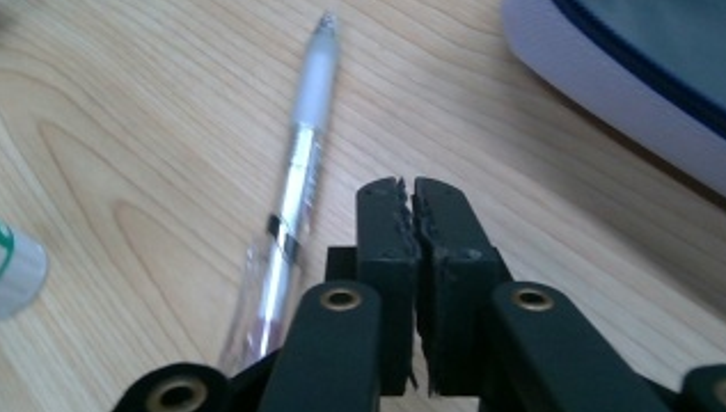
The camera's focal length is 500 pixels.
1. What depth does the camera see the open grey pencil case at 706,53 at (cm)?
14.7 cm
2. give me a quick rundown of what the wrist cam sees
A black two-finger gripper is over a light wood-grain surface, with a clear and whitish pen lying to its left. A pale lavender-grey item with a dark blue edge, probably a pencil case, is cut off at the top right. Part of a white rounded object with some green on it shows at the left edge.
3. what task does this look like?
Probably picking up the pen
4. camera to the spot at 37,257 distance pls
In cm, please.
14.2 cm
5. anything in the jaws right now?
No, the jaws look closed with nothing held between them.
6. Is the camera more than 30 cm away from the spot at 44,44?
no
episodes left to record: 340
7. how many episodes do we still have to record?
There are 340 episodes left to record.
8. Does the gap between the lens and the spot at 179,278 exceed 7 cm?
yes
